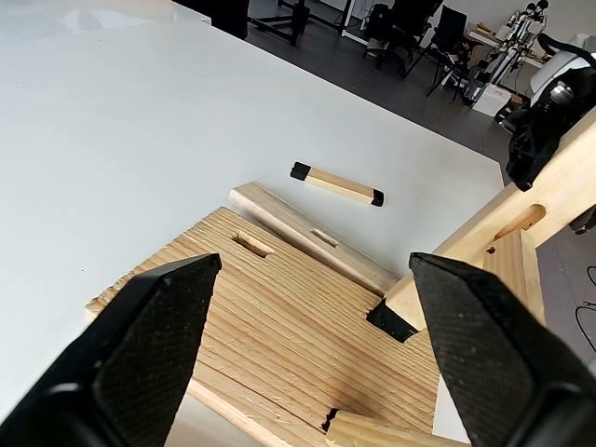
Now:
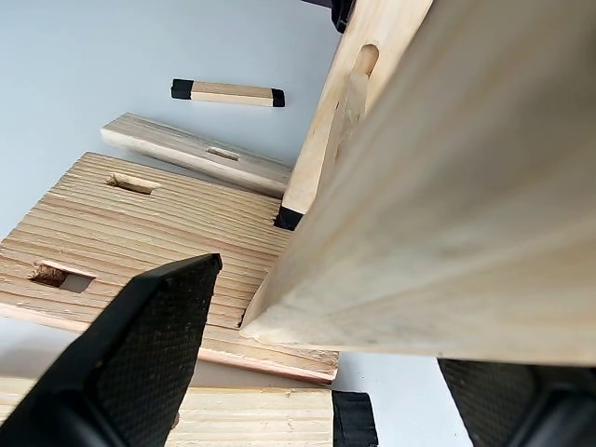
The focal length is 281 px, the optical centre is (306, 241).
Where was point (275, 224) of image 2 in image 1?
[367, 319]
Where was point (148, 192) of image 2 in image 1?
[263, 255]
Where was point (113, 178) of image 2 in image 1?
[237, 235]
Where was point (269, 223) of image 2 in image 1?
[362, 316]
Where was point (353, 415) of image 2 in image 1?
out of view
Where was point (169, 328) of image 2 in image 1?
on the gripper
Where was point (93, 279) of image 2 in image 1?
hidden
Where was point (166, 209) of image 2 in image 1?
[274, 275]
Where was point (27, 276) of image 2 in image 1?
hidden
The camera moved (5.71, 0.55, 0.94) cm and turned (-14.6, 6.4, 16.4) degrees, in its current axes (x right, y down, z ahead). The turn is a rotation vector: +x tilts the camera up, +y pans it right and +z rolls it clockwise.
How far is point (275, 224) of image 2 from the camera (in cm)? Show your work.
Match in image 1: (367, 319)
Lens distortion: small
With the camera's turn undone = (367, 319) rotated by (14.6, -6.4, -16.4) degrees = (342, 231)
Parallax in x = 342 - 275 = 67 px
Pixels from centre = 342 - 306 = 36 px
Depth = (focal length * move right - pixels from centre * move ahead) / parallax = (281 * 5.71 - 36 * 0.94) / 67 = (1604.51 - 33.84) / 67 = 1570.67 / 67 = 23.4 cm
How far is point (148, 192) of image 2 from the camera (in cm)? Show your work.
Match in image 1: (263, 255)
Lens distortion: small
With the camera's turn undone = (263, 255) rotated by (14.6, -6.4, -16.4) degrees = (225, 200)
Parallax in x = 225 - 148 = 77 px
Pixels from centre = 225 - 306 = -81 px
Depth = (focal length * move right - pixels from centre * move ahead) / parallax = (281 * 5.71 - (-81) * 0.94) / 77 = (1604.51 - (-76.14)) / 77 = 1680.65 / 77 = 21.8 cm
